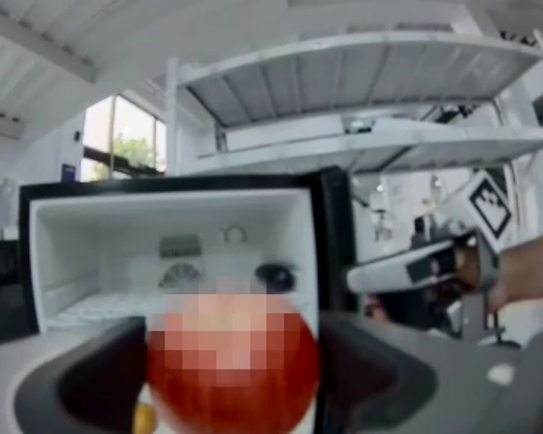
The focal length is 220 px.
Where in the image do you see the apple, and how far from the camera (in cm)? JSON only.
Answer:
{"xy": [234, 372], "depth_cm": 8.3}

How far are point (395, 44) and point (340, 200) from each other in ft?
2.865

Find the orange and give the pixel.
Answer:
(142, 422)

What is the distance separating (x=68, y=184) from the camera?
0.200 metres

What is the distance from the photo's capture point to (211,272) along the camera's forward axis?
453mm

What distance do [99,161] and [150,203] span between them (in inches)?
186.46

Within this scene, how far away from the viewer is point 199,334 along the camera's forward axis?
3.62 inches

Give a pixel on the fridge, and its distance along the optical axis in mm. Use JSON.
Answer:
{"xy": [186, 242], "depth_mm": 440}

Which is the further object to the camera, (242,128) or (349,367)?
(242,128)

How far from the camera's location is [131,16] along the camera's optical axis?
1152mm

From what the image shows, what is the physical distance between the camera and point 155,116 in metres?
4.979

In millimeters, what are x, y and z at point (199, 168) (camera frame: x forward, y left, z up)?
(777, 264, 181)

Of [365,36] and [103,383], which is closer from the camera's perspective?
[103,383]

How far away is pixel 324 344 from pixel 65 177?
4352 millimetres

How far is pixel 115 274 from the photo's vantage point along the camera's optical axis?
376 mm

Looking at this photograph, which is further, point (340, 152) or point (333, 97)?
point (333, 97)

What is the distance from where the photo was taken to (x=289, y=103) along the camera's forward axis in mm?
1199

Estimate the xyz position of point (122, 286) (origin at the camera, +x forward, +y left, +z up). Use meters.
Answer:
(0.380, 0.297, -0.146)

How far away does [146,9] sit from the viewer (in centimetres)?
113.2

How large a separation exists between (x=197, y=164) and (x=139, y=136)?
509.8cm
